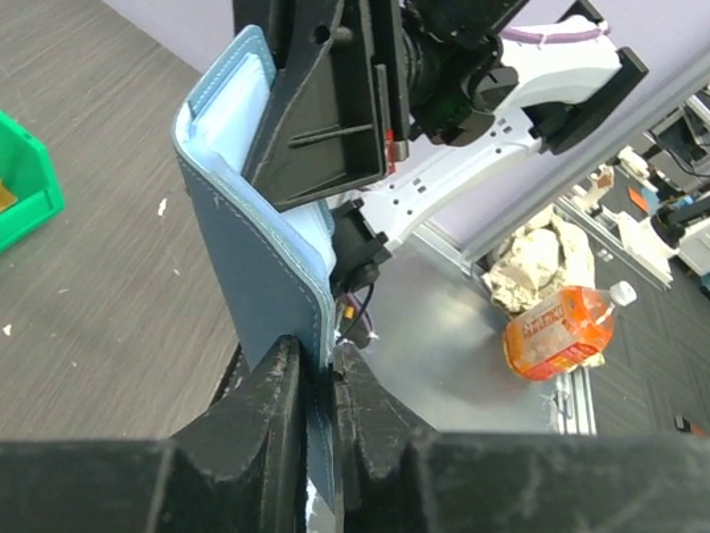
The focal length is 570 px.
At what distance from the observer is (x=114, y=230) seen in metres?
0.600

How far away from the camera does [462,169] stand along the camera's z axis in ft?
1.932

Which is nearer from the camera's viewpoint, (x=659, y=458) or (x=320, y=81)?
(x=659, y=458)

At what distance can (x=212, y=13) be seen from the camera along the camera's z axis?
2.667 feet

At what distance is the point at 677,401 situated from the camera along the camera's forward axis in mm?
3171

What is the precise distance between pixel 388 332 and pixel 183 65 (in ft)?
1.615

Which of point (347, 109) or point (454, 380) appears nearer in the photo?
point (347, 109)

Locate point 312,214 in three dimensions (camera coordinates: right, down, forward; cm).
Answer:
(-1.9, -2.2, 24.7)

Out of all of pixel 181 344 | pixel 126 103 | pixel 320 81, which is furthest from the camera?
pixel 126 103

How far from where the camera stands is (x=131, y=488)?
3.1 centimetres

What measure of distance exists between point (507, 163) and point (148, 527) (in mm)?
597

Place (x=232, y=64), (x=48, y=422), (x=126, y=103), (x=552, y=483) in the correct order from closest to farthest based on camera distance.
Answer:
1. (x=552, y=483)
2. (x=232, y=64)
3. (x=48, y=422)
4. (x=126, y=103)

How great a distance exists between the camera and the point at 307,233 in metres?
0.242

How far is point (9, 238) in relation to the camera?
487 mm

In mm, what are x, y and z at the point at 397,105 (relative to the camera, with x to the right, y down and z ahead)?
(19, -72, 259)

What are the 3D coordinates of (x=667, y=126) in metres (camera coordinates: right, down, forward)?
(0.497, -0.224, 0.940)

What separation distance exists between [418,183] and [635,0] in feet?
1.266

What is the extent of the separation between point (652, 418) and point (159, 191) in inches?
114.89

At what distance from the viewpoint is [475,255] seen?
0.988 metres

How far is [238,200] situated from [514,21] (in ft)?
2.377

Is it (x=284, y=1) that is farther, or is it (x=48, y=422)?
(x=48, y=422)

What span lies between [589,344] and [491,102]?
532 millimetres

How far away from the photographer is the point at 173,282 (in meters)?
0.608
